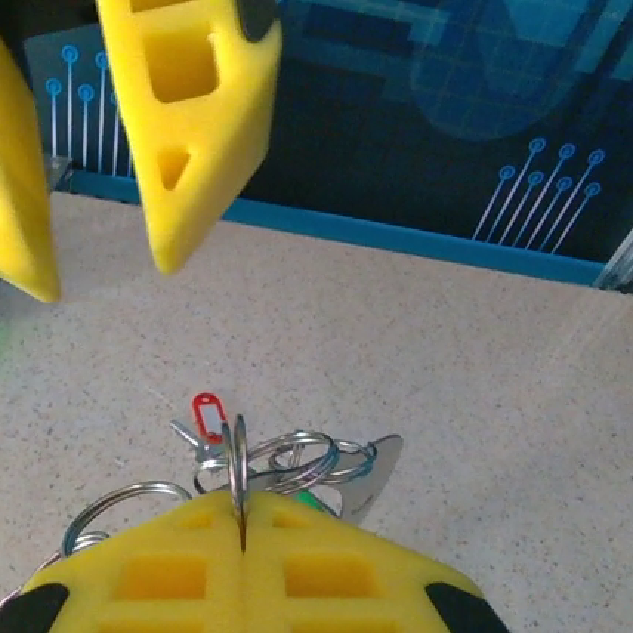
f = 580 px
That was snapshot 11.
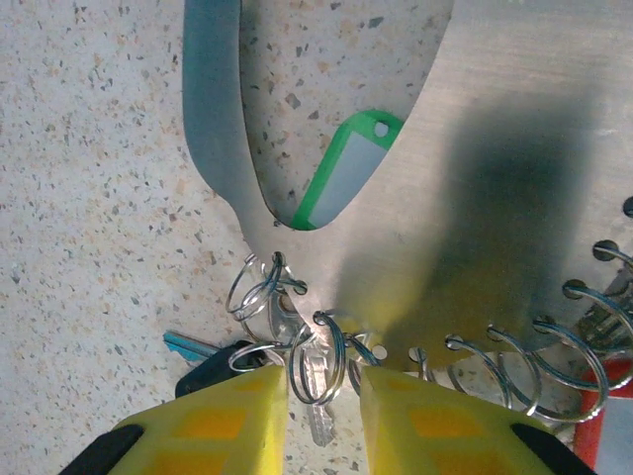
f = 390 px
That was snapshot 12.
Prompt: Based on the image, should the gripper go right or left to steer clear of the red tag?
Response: left

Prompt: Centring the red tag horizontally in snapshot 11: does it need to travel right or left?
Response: right

